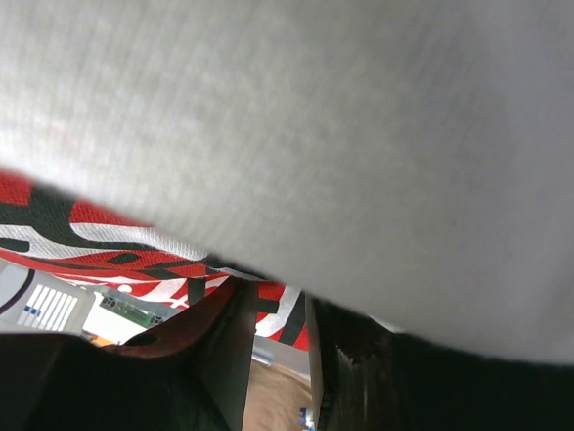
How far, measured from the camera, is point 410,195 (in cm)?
6.5

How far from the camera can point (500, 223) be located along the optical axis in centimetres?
6.5

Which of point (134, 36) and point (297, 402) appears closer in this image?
point (134, 36)

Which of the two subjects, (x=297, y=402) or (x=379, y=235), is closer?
(x=379, y=235)

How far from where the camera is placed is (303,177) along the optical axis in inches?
2.53

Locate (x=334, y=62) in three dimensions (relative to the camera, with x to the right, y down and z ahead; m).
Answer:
(0.007, -0.022, 0.056)

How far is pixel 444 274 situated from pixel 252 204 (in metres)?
0.037

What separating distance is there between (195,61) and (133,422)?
0.050 m

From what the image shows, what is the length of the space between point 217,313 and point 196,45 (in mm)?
60

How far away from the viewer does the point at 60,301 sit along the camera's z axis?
793 millimetres

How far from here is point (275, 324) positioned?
16.2 cm

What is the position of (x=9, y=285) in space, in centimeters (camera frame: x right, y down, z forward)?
(-50.2, 12.7, 69.6)

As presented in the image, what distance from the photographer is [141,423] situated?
50 millimetres

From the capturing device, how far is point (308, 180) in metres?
0.064

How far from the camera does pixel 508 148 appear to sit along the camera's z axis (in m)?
0.061

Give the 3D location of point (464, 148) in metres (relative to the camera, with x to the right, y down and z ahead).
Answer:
(0.029, -0.011, 0.061)

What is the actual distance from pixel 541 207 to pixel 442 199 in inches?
0.66

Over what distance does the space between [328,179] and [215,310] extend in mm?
48

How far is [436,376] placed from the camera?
31 mm

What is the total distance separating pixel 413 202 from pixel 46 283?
84.7 centimetres

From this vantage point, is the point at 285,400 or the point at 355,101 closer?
the point at 355,101
